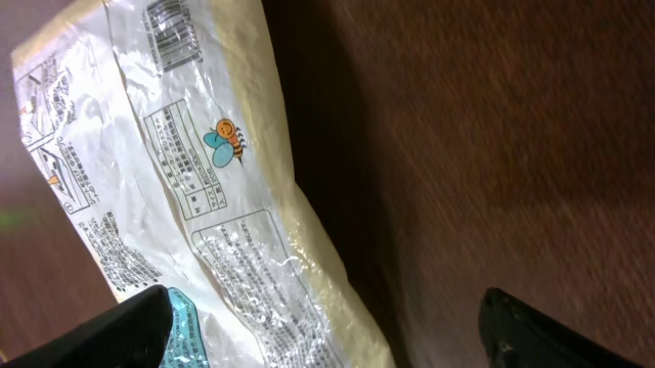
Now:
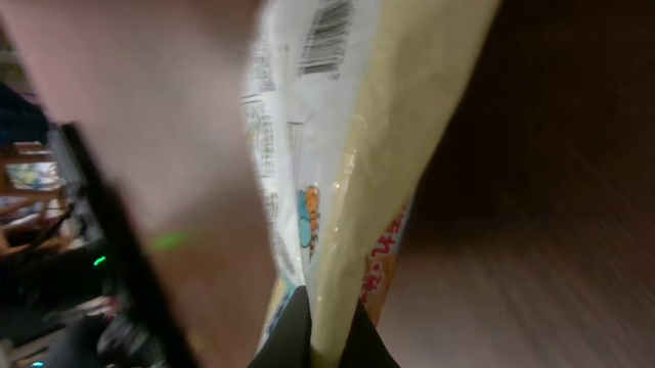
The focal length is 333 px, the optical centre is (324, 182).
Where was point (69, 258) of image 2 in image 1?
out of view
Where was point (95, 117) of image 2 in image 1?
out of view
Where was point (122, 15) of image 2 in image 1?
out of view
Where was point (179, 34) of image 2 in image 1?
out of view
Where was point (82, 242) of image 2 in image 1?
out of view
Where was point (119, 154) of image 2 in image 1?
out of view
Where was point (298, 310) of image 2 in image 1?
on the gripper
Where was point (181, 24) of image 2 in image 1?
out of view
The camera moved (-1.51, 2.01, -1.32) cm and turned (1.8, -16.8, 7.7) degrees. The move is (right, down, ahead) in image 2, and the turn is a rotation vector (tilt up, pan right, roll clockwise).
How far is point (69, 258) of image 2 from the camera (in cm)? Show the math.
Same point in image 1: out of view, so can't triangulate
Depth by eye: about 34.3 cm
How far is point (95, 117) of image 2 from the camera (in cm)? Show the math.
Same point in image 1: out of view, so can't triangulate
Depth by eye: about 38.3 cm
